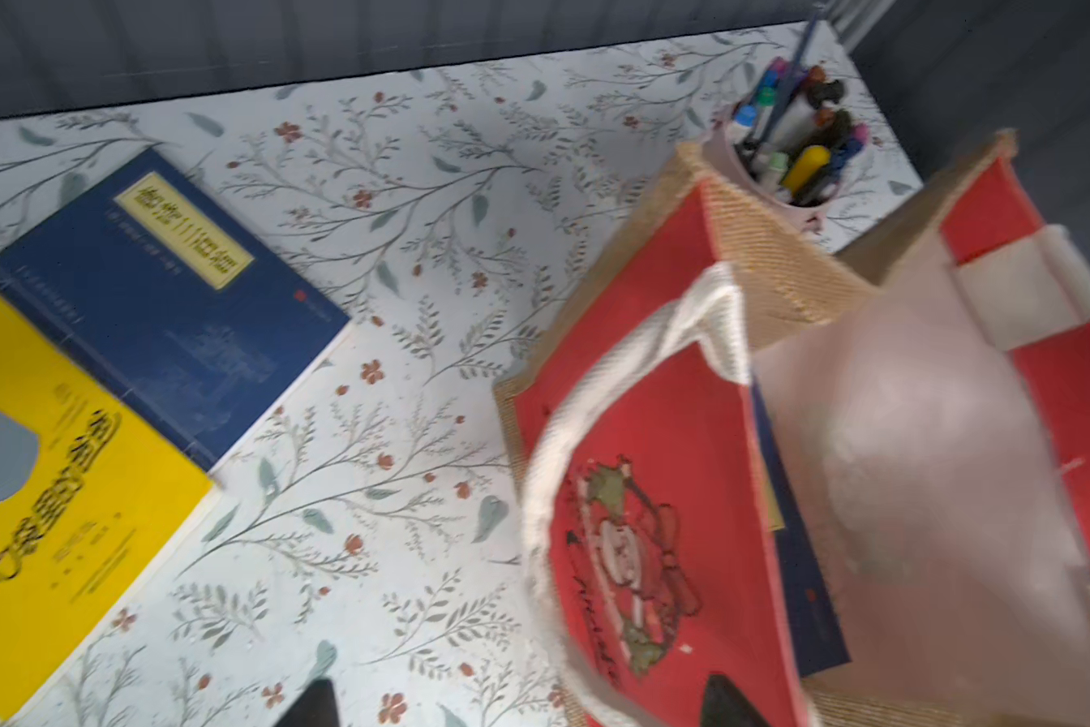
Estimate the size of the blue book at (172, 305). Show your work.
Physical size ≈ 18.9 cm
Edge pixels: (60, 208), (281, 398)
Apparent size = √((281 - 60)² + (398 - 208)²) = 291 px
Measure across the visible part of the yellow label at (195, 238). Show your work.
Physical size ≈ 9.4 cm
Edge pixels: (133, 185), (237, 275)
Apparent size = √((237 - 133)² + (275 - 185)²) = 138 px
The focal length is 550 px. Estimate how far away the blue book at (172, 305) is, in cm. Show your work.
Depth = focal length × physical size / apparent size = 550 × 18.9 / 291 = 35.7 cm
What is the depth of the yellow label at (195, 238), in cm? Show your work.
Depth = focal length × physical size / apparent size = 550 × 9.4 / 138 = 37.5 cm
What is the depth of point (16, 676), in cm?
28.1
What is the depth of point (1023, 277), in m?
0.214
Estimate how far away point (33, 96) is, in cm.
39.3
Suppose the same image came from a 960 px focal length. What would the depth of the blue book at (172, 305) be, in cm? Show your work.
Depth = focal length × physical size / apparent size = 960 × 18.9 / 291 = 62.4 cm
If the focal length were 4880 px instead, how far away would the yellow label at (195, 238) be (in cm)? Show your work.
Depth = focal length × physical size / apparent size = 4880 × 9.4 / 138 = 332.4 cm
